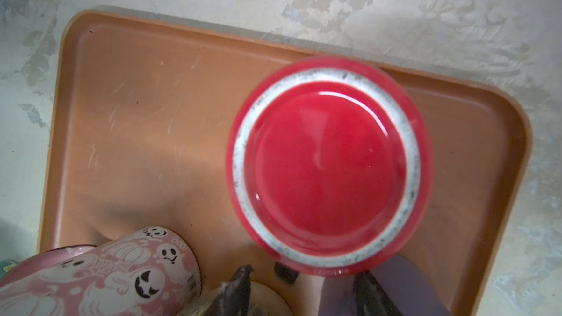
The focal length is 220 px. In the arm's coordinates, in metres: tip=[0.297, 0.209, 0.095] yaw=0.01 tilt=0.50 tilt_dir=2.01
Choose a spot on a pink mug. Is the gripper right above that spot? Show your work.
Pink mug: at (98, 303)
Going straight down, the gripper lands at: (321, 226)
Gap right in the picture ≈ -0.118 m
Gap up in the picture ≈ -0.027 m
Picture right, in the arm's axes = (cos(yaw), sin(yaw)) = (cos(0.01), sin(0.01)) = (1.000, 0.010)
Picture up, in the arm's axes = (-sin(yaw), cos(yaw)) = (-0.010, 1.000)
Move = gap right × picture right + gap up × picture up = -0.118 × (1.000, 0.010) + (-0.027) × (-0.010, 1.000) = (-0.118, -0.028) m
Target = tip + move = (0.297, 0.209) + (-0.118, -0.028) = (0.179, 0.181) m
Length of the move = √((-0.118)² + (-0.028)²) = 0.121 m
Lined up (within 0.02 m)? 0.121 ≥ 0.02, so no
